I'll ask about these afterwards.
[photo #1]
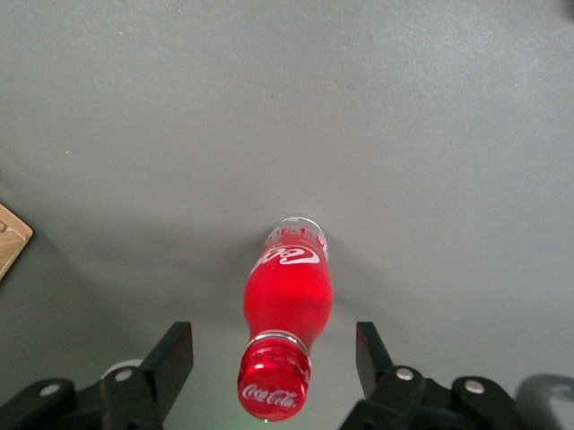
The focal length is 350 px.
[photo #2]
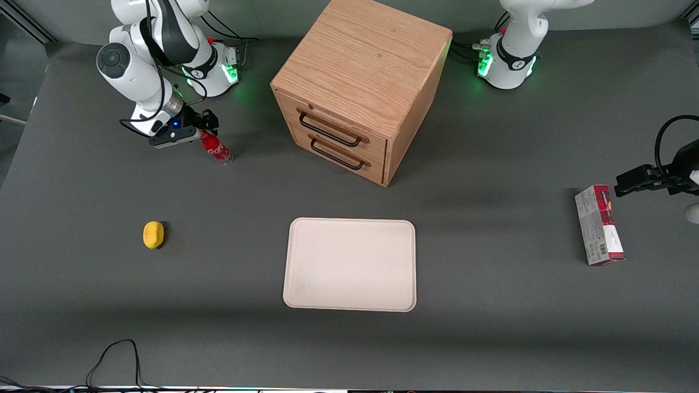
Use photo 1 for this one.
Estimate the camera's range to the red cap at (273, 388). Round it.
13 cm
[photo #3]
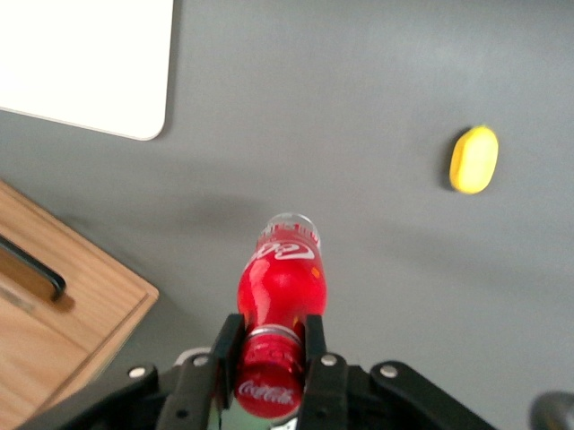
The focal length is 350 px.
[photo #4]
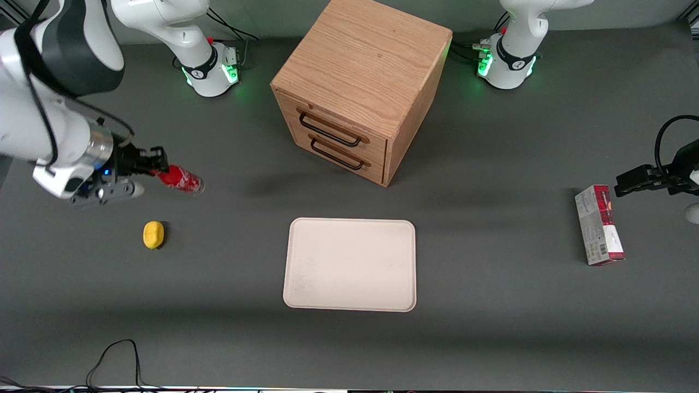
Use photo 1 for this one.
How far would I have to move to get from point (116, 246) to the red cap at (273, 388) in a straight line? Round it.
25 cm
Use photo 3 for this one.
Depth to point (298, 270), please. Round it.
19 cm
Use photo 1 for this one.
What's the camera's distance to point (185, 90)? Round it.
28 cm
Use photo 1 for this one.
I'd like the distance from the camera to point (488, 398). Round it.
9 cm
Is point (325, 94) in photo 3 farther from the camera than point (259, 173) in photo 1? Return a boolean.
true
